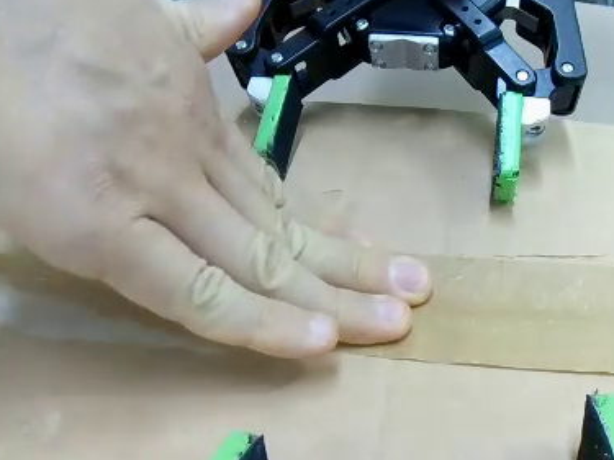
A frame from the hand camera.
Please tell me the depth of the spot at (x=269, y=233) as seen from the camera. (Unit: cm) 17.5 cm.
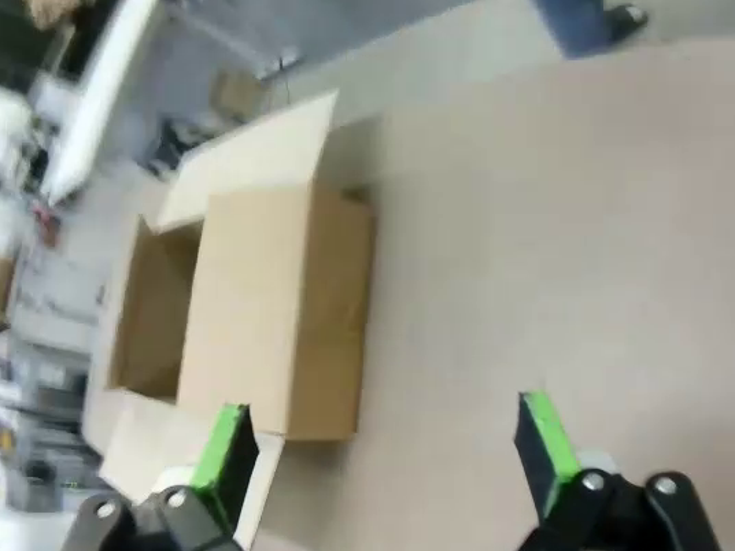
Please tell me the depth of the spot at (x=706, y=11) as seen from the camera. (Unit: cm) 105.9 cm.
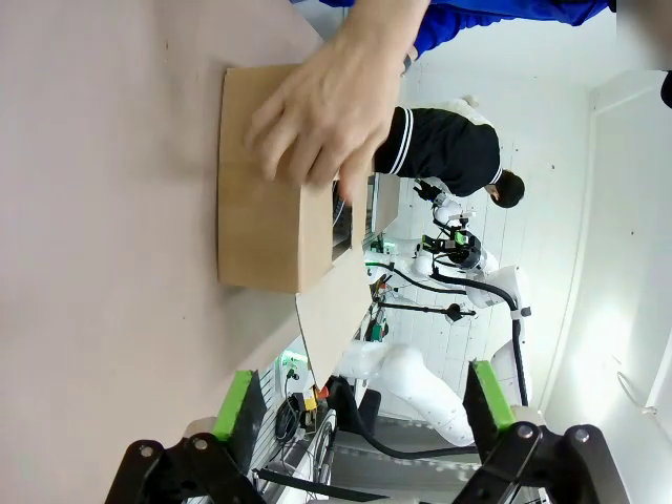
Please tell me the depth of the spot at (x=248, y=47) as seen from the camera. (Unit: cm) 41.8 cm.
